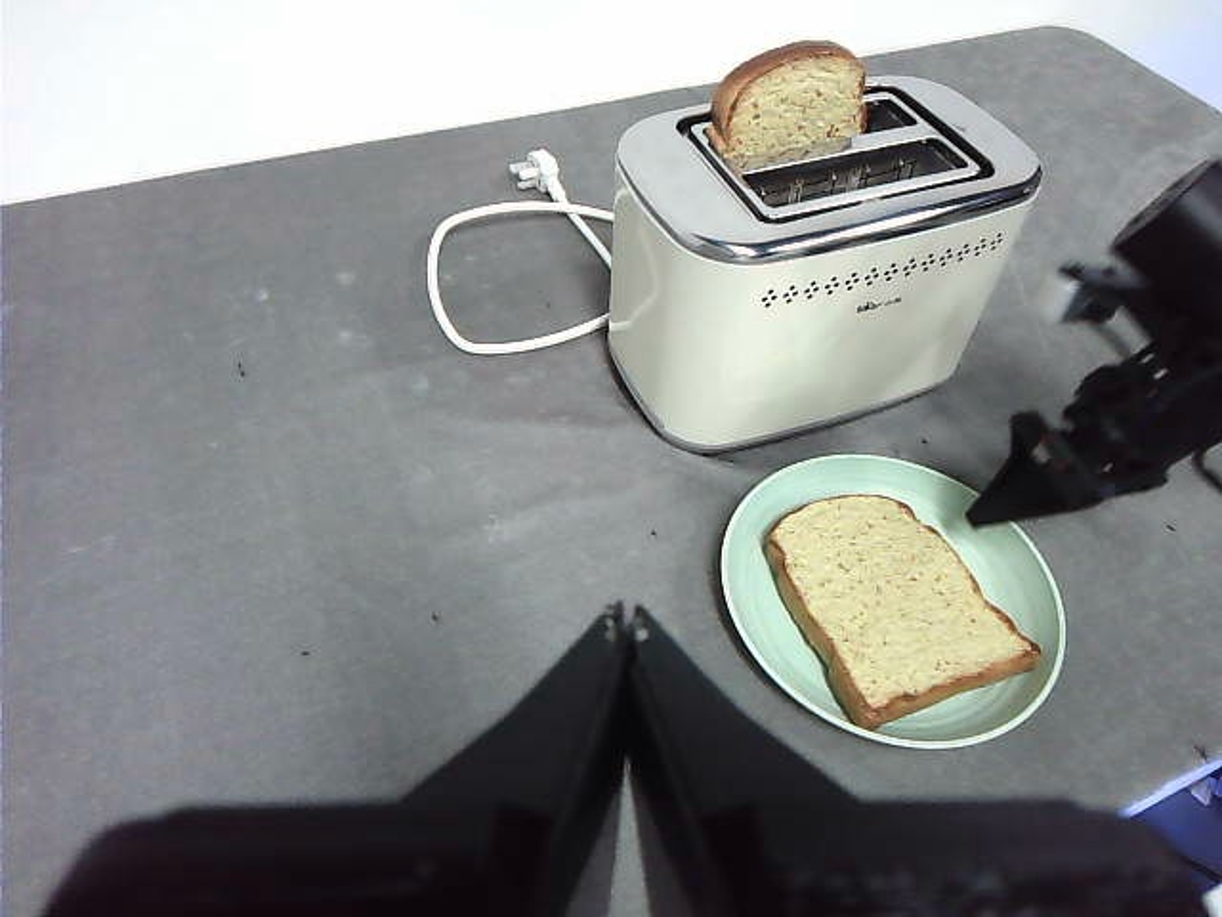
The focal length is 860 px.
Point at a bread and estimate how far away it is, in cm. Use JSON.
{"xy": [884, 600], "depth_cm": 50.9}
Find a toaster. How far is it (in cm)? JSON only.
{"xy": [791, 297], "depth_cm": 49.5}
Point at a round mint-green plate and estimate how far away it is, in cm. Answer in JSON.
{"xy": [999, 554], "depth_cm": 53.9}
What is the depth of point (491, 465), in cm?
59.2
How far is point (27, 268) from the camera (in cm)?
70.1
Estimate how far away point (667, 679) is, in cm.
10.4
